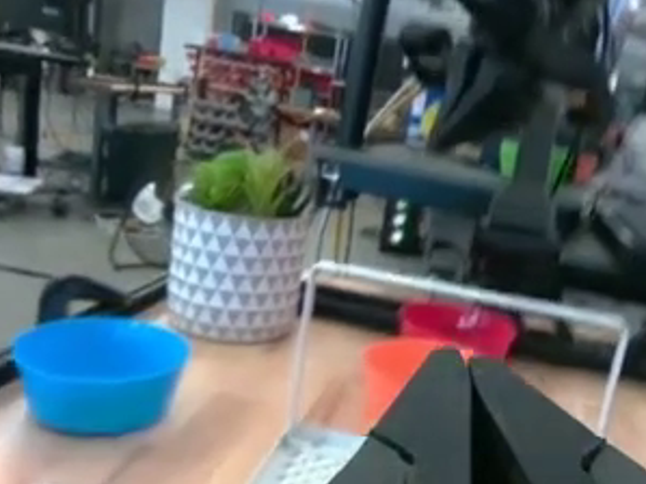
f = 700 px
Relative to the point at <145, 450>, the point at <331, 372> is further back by 0.146 metres.
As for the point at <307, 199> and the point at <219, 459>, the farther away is the point at <307, 199>.
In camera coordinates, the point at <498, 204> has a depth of 0.721 metres.
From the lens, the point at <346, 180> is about 0.907 metres away.
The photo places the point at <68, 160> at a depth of 4.183 metres.
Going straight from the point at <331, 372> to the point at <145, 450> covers 0.192 metres.
